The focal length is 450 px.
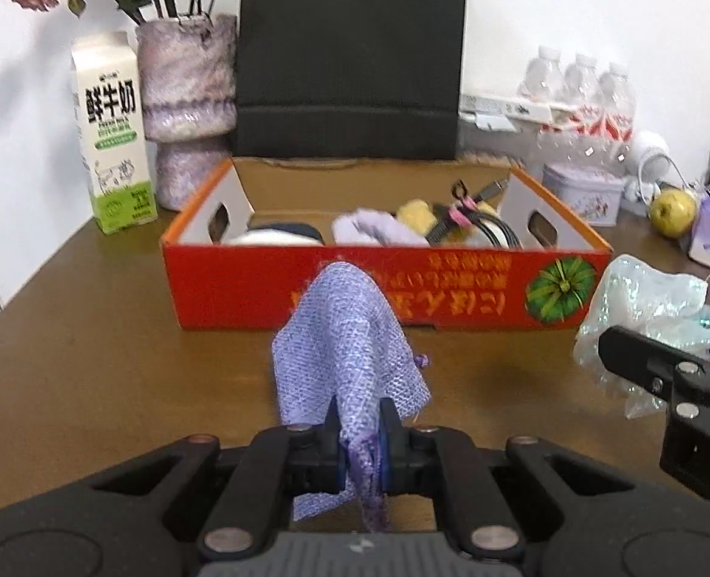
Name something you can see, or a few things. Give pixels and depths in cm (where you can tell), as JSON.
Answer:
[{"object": "open red cardboard box", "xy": [384, 286]}, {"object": "milk carton", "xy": [113, 134], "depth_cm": 43.2}, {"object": "purple woven drawstring pouch", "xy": [348, 340], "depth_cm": 14.4}, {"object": "black paper bag", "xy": [351, 55], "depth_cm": 45.2}, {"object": "small tin", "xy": [585, 191], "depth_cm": 51.5}, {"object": "green apple", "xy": [673, 213], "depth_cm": 49.3}]

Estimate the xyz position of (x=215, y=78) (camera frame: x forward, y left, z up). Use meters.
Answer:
(0.456, 0.158, 0.237)

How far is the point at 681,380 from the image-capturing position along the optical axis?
4.60 inches

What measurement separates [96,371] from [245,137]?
0.32 metres

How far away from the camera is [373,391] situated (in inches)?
5.18

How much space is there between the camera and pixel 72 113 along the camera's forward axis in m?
0.55

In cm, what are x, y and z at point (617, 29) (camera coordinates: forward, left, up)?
(52.2, -39.7, 39.7)

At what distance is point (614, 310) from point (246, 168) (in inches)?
16.30

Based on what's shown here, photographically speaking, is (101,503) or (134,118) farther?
(134,118)

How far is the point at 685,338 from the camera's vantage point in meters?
0.14

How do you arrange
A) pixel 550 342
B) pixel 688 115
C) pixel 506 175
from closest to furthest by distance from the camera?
pixel 550 342, pixel 506 175, pixel 688 115

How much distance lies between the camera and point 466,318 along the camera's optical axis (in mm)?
323

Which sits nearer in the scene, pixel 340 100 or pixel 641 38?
pixel 340 100

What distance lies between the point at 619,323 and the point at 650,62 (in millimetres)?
651

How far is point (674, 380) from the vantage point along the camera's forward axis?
0.398 ft

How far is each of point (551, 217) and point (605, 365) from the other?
0.27 metres

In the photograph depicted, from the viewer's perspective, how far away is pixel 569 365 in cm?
29.8

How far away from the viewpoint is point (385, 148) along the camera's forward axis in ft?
1.65
